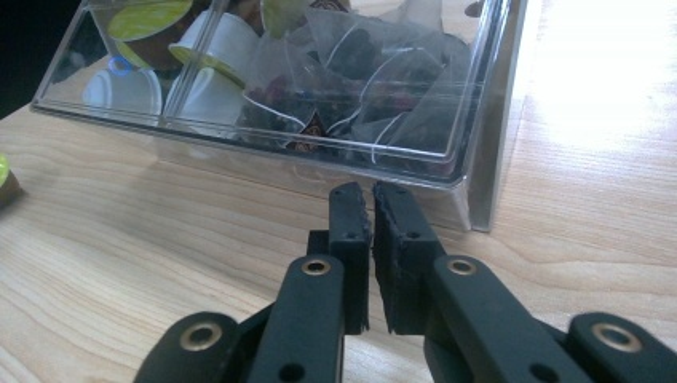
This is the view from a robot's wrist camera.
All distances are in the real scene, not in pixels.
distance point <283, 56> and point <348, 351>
14.4 cm.

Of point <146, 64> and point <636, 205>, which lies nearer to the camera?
Point <636, 205>.

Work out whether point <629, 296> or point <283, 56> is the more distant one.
Point <283, 56>.

